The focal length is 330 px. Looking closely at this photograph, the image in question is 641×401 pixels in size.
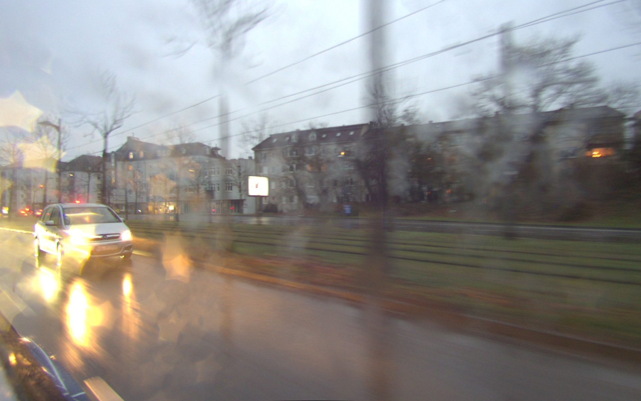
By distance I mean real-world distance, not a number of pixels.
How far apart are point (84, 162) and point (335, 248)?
4394cm

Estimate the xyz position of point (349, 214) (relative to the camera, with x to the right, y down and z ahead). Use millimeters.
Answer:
(3416, 1443, 34065)

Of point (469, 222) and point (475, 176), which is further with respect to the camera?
point (475, 176)

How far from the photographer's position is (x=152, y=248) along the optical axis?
1034 cm

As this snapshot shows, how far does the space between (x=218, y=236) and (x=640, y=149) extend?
85.6ft

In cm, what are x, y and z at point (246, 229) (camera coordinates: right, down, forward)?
(-432, 181, 2090)

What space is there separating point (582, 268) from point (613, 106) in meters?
19.6

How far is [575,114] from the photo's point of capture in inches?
834

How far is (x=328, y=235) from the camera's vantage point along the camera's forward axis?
16.0m

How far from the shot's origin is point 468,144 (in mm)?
26056

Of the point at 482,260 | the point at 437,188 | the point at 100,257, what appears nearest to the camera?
the point at 482,260

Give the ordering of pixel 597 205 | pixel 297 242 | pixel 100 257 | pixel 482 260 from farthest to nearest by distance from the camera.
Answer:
pixel 597 205
pixel 297 242
pixel 100 257
pixel 482 260

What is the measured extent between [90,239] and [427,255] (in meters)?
9.15

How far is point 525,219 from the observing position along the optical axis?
74.0 ft

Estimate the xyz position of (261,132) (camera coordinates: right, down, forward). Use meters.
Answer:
(-3.67, -4.42, 22.81)

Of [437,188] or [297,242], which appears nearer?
[297,242]

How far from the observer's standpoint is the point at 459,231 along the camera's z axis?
47.9ft

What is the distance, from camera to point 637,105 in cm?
1967

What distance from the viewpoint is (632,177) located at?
20833 mm

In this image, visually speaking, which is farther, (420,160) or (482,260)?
(420,160)

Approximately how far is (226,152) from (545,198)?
2350 centimetres

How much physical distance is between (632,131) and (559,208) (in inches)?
253

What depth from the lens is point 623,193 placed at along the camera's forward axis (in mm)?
20763
